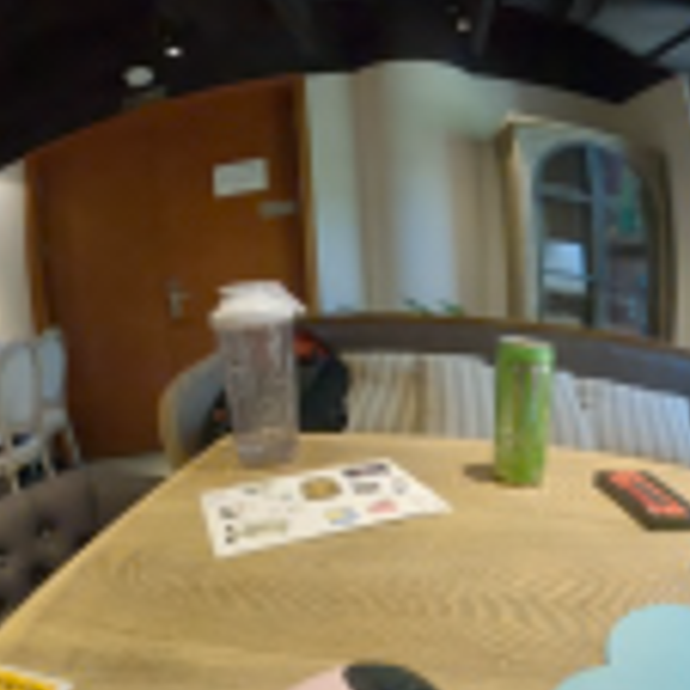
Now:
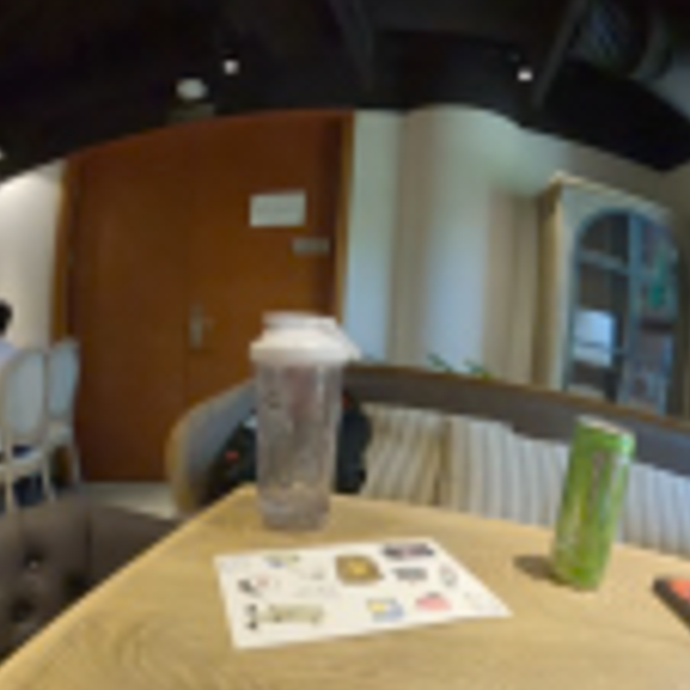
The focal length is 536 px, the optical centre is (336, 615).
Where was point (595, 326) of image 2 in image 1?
[564, 257]
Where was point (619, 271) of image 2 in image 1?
[584, 202]
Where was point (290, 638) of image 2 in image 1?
[261, 544]
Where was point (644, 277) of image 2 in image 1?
[609, 206]
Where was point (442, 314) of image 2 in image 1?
[414, 259]
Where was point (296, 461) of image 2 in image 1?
[261, 407]
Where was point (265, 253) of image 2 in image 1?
[233, 221]
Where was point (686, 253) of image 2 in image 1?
[648, 180]
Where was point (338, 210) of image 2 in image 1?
[300, 171]
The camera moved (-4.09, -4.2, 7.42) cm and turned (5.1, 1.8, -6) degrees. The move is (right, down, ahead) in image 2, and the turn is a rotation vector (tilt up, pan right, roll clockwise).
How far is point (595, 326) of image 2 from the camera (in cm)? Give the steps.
In image 1: (564, 257)
Lens distortion: too large to triangulate
Depth: about 209.0 cm
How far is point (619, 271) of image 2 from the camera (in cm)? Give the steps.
In image 1: (584, 202)
Lens distortion: too large to triangulate
Depth: about 194.9 cm
